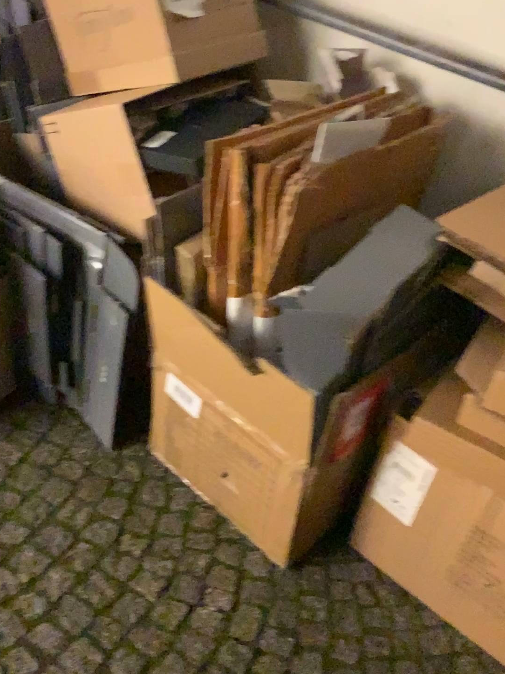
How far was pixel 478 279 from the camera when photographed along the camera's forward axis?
1.19 m

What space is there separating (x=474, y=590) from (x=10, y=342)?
1.11 meters

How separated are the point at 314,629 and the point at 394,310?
2.15ft

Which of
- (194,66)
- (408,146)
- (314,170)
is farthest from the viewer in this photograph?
(194,66)

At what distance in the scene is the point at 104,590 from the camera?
1.42 m

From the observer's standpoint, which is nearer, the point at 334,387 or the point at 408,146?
the point at 334,387

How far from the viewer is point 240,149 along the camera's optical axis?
1.23 meters

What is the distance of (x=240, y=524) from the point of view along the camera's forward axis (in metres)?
1.54

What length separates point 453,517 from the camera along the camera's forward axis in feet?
4.33

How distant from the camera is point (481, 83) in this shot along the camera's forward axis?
143 centimetres

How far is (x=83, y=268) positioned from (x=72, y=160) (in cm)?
24

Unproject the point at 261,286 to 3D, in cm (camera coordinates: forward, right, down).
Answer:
(124, 2, -9)

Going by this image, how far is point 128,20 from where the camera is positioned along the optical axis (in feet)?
4.88

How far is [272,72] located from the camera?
1759mm

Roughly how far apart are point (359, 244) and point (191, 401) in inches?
18.1

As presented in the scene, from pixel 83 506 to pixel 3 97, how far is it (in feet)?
3.12

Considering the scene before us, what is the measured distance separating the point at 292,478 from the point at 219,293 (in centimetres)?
37

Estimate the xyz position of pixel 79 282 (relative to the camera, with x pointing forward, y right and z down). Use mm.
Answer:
(1567, -367, -115)

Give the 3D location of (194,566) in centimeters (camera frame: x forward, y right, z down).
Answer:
(149, -11, 46)

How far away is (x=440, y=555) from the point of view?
54.7 inches

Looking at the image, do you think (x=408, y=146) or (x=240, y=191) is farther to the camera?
(x=408, y=146)

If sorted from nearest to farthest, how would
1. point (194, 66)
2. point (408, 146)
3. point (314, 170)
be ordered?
point (314, 170)
point (408, 146)
point (194, 66)

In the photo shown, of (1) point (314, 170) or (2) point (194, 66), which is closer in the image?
(1) point (314, 170)
